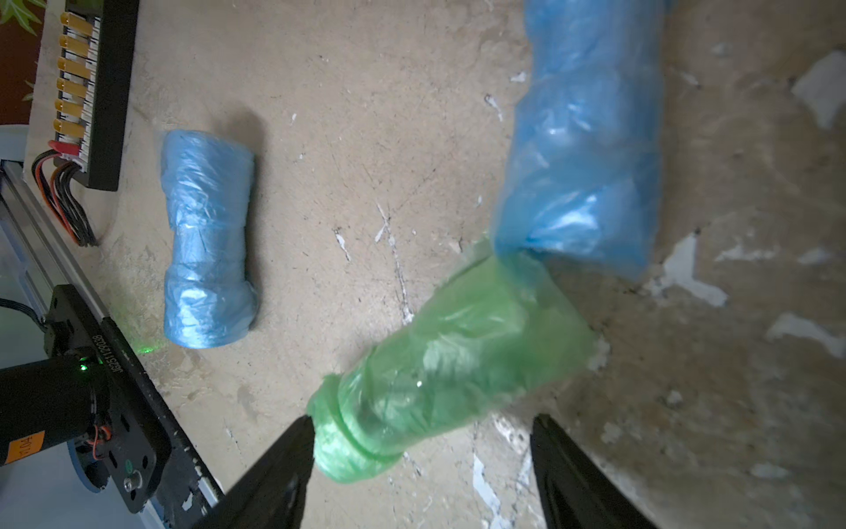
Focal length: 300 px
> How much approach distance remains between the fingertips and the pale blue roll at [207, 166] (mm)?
87 millimetres or so.
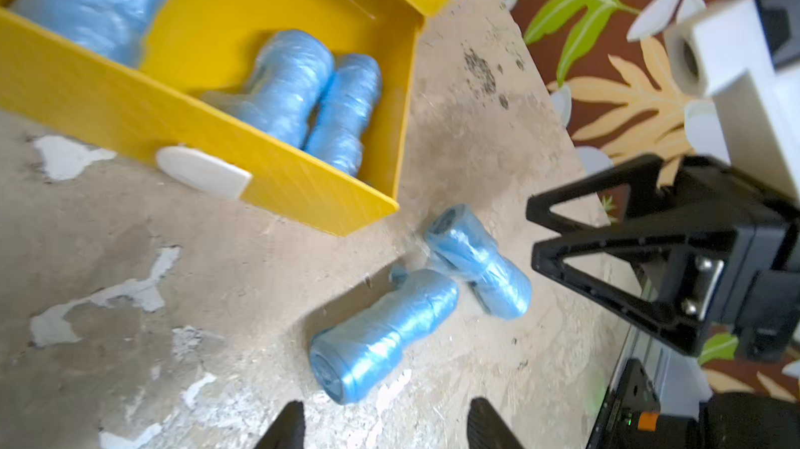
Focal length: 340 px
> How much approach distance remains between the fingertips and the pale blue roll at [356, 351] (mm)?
69 millimetres or so.
